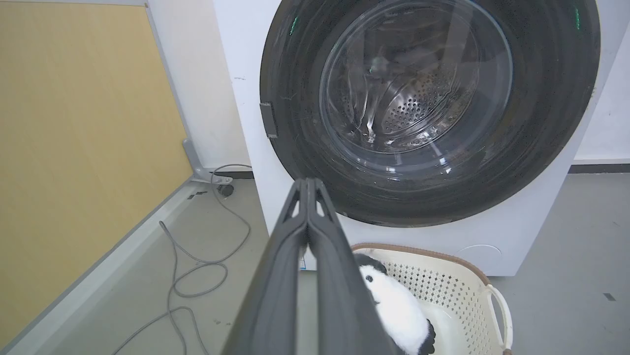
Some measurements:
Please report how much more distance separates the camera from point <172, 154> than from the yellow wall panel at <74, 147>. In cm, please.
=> That's about 37.3 cm.
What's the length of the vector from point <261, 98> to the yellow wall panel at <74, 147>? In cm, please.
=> That's roughly 62.9 cm.
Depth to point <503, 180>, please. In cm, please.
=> I'd estimate 41.6 cm.
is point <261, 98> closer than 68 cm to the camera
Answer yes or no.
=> Yes
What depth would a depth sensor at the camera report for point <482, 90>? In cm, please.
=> It's about 40.9 cm away.
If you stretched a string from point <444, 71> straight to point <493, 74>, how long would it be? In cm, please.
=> That's roughly 7.7 cm.
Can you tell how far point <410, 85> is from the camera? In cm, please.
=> Looks like 43.8 cm.
